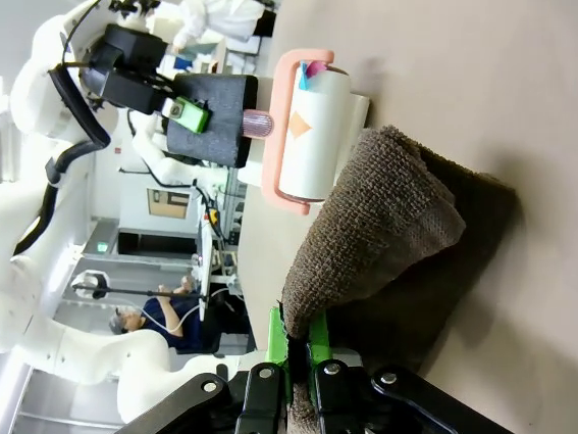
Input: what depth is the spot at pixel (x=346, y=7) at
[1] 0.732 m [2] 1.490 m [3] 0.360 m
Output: 3
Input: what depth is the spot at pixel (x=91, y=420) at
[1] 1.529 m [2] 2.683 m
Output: 2
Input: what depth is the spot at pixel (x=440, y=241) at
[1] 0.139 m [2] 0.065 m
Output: 1
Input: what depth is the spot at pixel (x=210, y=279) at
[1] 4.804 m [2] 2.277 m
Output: 2
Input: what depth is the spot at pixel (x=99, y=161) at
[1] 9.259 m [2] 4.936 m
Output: 2
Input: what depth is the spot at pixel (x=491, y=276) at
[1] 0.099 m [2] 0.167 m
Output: 2
